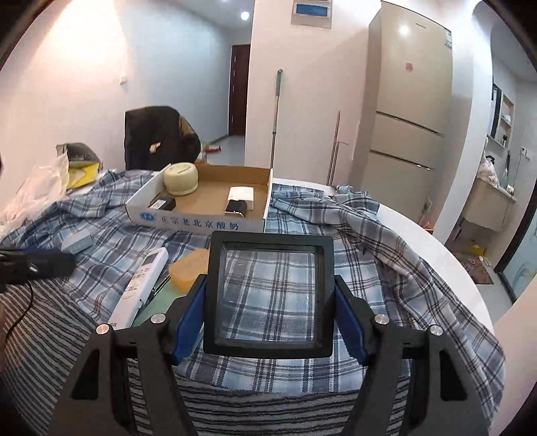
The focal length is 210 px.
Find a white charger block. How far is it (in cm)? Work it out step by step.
Position in the image: (237, 193)
Edge pixels: (228, 198), (253, 198)
Apparent size = 253 - 228 = 25 px
Physical size ≈ 4.5 cm
Depth = focal length * physical size / apparent size = 210 * 4.5 / 25 = 37.8 cm
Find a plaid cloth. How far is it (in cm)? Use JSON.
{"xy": [375, 262], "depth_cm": 27.0}
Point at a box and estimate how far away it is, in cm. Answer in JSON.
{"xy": [209, 199], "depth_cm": 38.6}
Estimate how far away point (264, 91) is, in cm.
142.8
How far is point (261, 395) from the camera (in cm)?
11.4
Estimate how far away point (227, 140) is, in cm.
395.3
